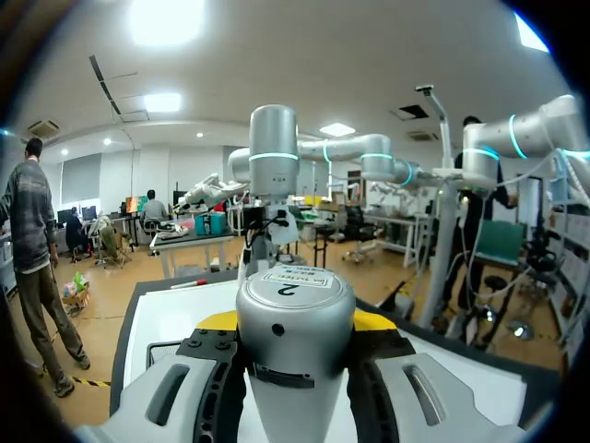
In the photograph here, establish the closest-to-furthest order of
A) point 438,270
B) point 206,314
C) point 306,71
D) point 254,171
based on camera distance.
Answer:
point 254,171, point 206,314, point 438,270, point 306,71

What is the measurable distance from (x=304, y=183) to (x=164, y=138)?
382.6 cm

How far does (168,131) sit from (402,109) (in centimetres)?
450.4

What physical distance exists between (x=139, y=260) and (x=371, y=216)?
440.9 cm

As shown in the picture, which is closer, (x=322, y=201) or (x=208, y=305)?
(x=208, y=305)

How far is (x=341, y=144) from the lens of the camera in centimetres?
70.8

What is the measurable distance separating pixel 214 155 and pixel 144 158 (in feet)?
6.205

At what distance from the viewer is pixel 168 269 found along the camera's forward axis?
1.259 meters

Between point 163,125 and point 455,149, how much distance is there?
21.378ft

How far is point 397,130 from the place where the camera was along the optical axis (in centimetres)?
344.0

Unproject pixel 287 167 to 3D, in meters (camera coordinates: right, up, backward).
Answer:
(-0.024, 0.116, -0.357)

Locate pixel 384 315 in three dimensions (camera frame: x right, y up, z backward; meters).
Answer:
(0.230, -0.233, -0.456)

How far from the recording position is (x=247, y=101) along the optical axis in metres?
2.659

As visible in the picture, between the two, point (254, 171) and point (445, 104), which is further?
point (445, 104)

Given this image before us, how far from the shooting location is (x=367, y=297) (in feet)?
6.393

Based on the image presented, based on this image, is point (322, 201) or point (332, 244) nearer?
point (332, 244)

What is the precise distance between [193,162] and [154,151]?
110.3 centimetres

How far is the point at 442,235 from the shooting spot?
837 millimetres

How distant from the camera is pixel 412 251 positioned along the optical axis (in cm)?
290.5

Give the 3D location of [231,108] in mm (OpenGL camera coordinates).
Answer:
(-1202, 2128, -2835)

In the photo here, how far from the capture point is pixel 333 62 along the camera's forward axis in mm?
1618

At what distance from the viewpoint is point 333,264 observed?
118.58 inches

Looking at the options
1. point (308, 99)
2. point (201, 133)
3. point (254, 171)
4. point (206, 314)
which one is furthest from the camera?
point (201, 133)
